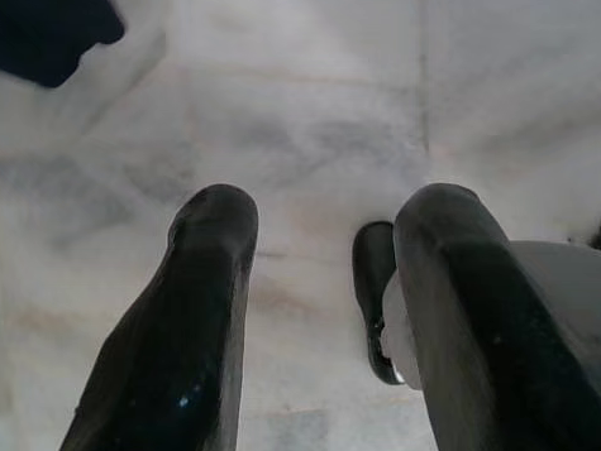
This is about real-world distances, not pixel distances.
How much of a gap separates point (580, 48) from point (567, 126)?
0.297ft

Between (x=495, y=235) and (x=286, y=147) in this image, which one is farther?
(x=286, y=147)

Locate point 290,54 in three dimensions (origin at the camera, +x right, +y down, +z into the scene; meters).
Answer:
(-0.011, -0.198, 0.587)

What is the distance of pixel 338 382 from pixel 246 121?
0.33 metres

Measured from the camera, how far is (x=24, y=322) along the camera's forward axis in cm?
62.6

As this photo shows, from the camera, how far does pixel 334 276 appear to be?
0.62 metres

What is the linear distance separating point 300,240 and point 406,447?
0.928ft

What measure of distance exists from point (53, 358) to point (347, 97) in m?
0.47

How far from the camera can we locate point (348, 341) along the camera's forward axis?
624 mm

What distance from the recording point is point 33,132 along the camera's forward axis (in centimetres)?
60.6

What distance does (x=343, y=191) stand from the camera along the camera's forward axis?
0.61m

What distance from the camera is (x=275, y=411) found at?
2.074 feet

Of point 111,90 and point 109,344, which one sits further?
point 111,90

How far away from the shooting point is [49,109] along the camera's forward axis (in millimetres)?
602

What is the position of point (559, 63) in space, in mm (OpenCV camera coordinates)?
(300, -187, 585)

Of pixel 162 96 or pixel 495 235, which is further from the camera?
pixel 162 96

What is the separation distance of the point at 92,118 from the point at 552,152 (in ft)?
1.78

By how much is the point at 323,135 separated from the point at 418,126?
111 mm

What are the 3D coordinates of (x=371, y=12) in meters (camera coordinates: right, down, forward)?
(0.082, -0.246, 0.580)

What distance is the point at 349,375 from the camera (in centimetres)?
62.7

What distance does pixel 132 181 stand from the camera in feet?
1.99
